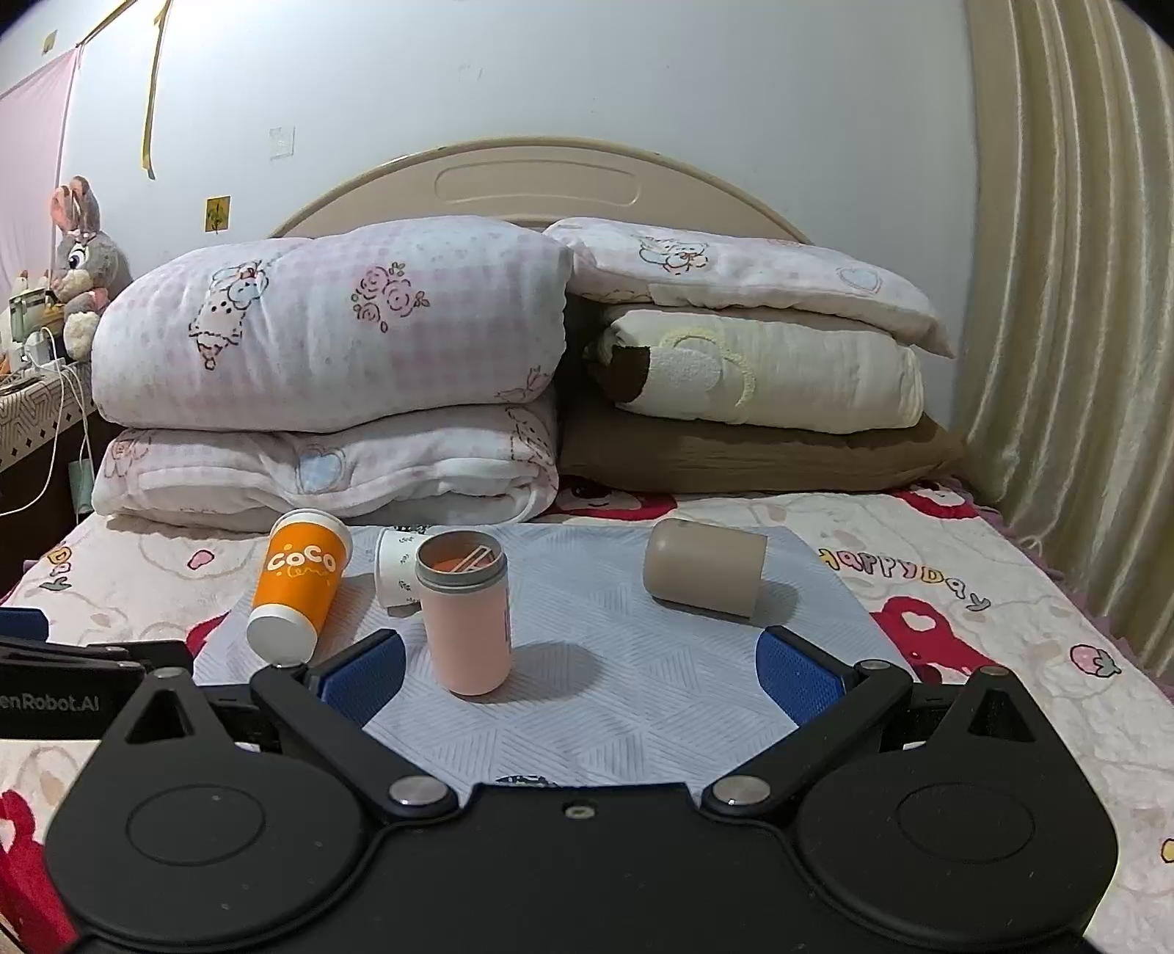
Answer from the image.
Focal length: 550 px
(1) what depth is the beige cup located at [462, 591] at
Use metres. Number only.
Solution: 0.340
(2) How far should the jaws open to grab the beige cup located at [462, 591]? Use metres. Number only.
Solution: 0.059
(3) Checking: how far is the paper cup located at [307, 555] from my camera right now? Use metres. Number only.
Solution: 0.438
